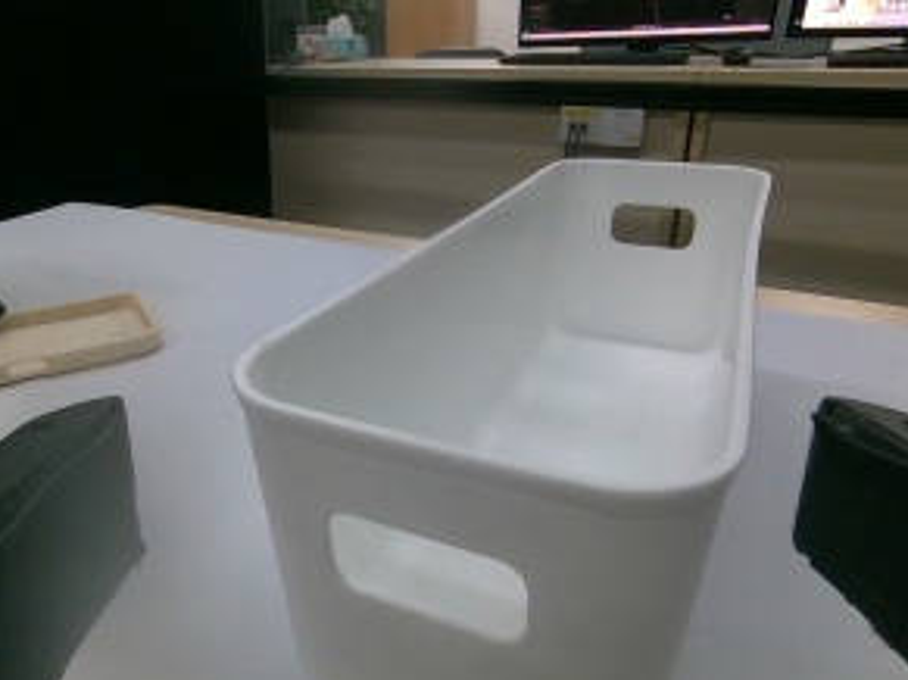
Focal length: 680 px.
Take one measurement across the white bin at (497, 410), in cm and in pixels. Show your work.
True size ≈ 8.7 cm
Edge pixels: (249, 427), (734, 470)
Size in the image = √((734 - 249)² + (470 - 427)²) = 487 px
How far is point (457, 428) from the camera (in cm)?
26.9
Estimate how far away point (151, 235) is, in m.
0.581
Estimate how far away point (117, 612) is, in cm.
21.0
